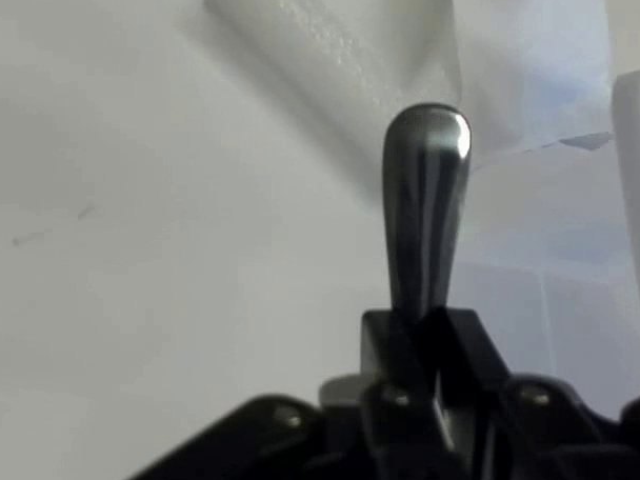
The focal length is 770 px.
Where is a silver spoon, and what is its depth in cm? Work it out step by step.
Pixel: (426, 201)
Edge pixels: (418, 323), (429, 103)
Span in the image = sqrt((429 - 418)**2 + (323 - 103)**2) = 220 px
True span ~ 4.8 cm
Depth = focal length * true span / span in the image = 770 * 4.8 / 220 = 16.8 cm
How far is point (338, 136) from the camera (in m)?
0.35
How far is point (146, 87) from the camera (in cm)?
28.8
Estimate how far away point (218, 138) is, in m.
0.30
